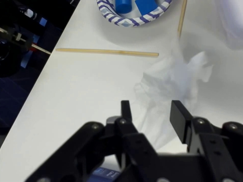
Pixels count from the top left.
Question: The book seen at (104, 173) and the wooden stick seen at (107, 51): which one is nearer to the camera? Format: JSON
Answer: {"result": "book"}

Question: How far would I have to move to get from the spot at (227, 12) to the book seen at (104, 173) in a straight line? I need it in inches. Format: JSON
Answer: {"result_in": 10.2}

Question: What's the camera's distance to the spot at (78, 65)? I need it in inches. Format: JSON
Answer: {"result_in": 14.4}

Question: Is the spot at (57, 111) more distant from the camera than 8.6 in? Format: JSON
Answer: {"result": true}

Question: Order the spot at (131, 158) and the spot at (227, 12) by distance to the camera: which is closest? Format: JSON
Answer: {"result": "spot at (131, 158)"}

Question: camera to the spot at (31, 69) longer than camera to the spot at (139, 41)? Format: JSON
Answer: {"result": true}

